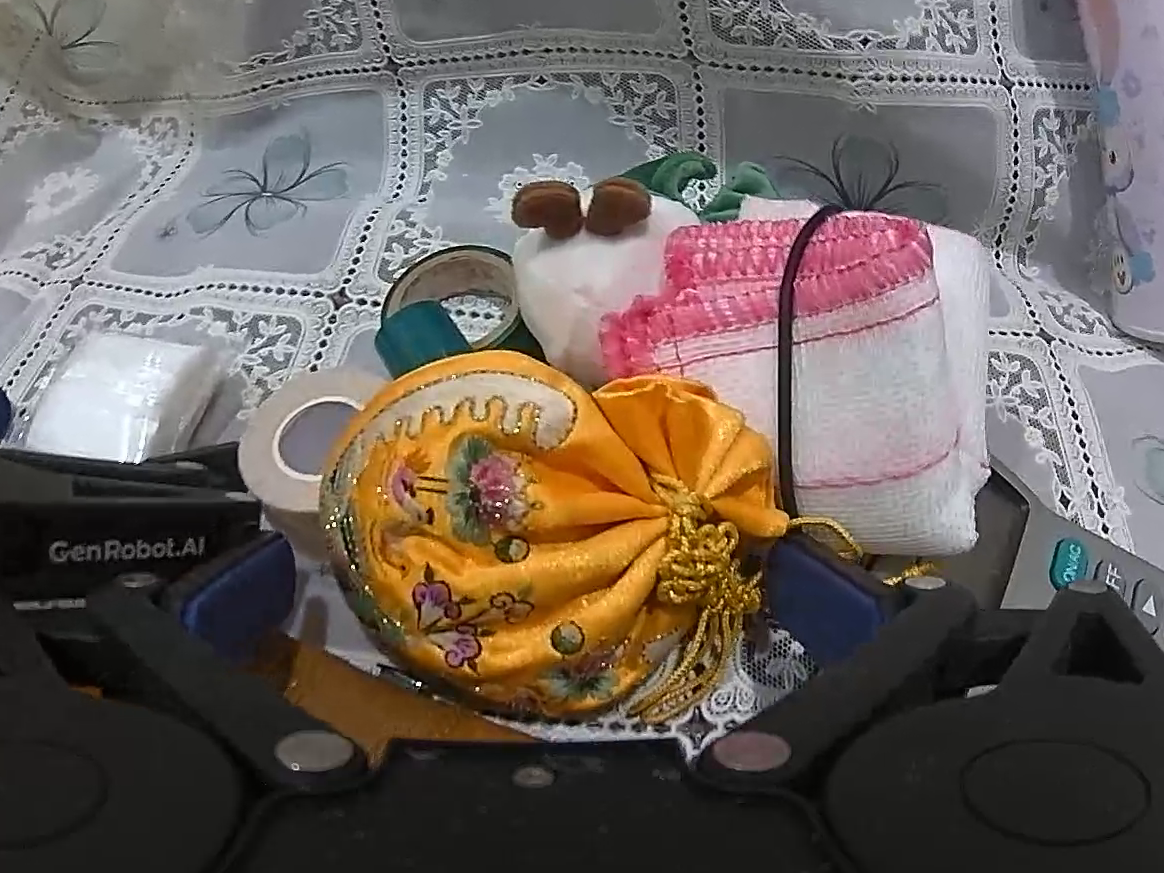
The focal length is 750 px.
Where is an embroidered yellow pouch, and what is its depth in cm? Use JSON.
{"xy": [531, 538], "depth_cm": 13.0}
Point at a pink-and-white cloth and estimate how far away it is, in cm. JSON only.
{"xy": [887, 416], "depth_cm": 13.2}
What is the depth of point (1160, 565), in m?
0.154
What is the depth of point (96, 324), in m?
0.258
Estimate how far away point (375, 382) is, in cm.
20.1
